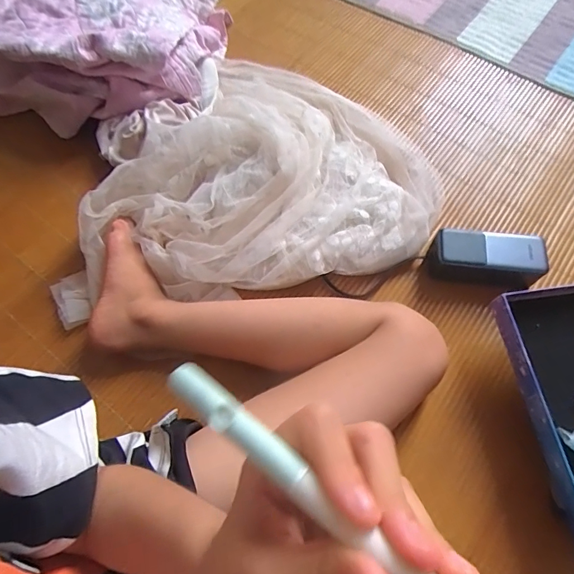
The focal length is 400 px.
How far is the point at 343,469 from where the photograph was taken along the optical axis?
0.404 ft

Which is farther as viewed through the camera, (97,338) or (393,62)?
(393,62)

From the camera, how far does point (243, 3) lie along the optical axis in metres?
0.857

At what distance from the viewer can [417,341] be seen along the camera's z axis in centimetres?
42.4

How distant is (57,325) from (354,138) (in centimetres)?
49.6

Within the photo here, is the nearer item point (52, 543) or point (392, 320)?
point (52, 543)

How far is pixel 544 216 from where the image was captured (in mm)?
587

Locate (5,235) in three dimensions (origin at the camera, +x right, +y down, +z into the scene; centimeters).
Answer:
(-41.2, -7.5, 59.0)

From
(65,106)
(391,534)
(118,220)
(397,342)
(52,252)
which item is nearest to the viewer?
(391,534)

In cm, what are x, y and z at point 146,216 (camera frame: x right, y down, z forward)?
(-18.2, -9.1, 51.9)

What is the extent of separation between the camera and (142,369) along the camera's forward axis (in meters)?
0.496

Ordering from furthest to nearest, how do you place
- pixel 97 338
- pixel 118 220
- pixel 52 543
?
1. pixel 118 220
2. pixel 97 338
3. pixel 52 543

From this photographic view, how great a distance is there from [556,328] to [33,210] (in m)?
0.712

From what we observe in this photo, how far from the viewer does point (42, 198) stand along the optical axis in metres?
0.633

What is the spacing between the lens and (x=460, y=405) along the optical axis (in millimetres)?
473

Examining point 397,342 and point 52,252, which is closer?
point 397,342

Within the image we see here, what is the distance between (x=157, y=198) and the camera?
0.526 metres

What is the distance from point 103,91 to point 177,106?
112 mm

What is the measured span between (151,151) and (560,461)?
1.881ft

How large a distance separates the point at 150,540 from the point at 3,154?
0.724 meters

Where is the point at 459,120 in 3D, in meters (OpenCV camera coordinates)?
(0.283, -0.272, 0.659)

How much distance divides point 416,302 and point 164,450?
1.156 ft

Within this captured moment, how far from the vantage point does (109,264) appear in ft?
1.615
